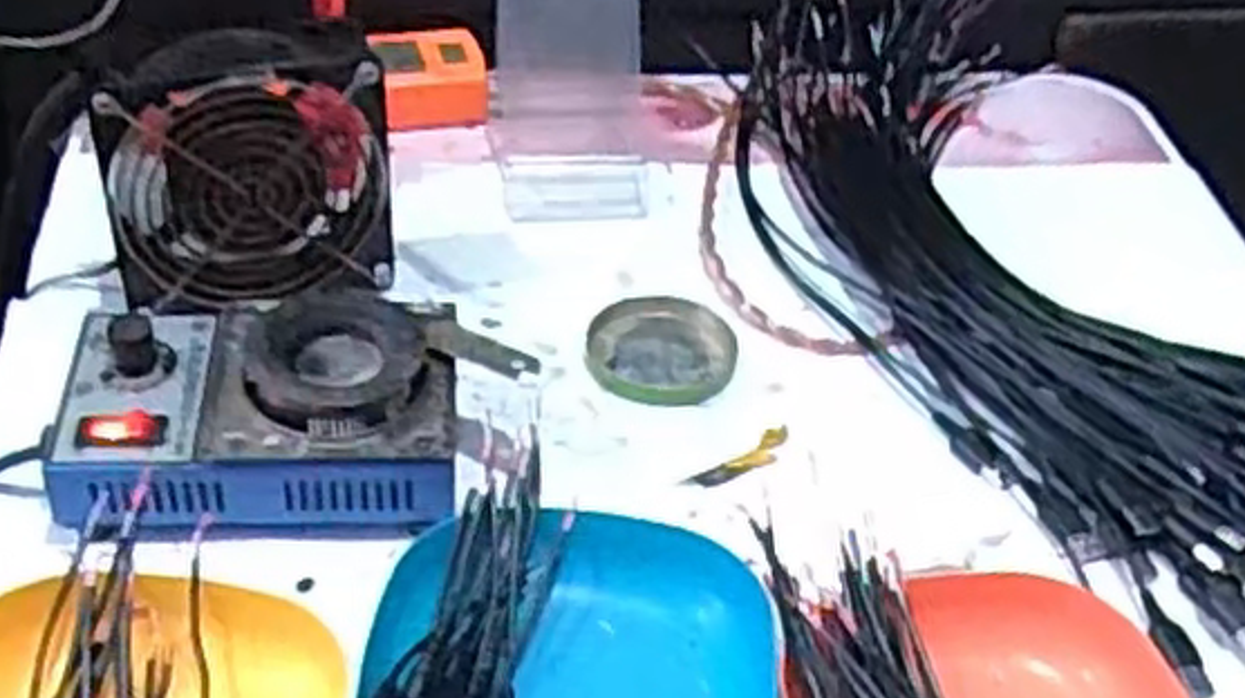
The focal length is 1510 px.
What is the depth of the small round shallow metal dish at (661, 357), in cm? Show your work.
Edges: (584, 351), (738, 351)
Actual size ≈ 7.0 cm
Size in pixels = 738 − 584 = 154 px
Depth = focal length × actual size ÷ size in pixels = 1510 × 7.0 ÷ 154 = 68.6 cm
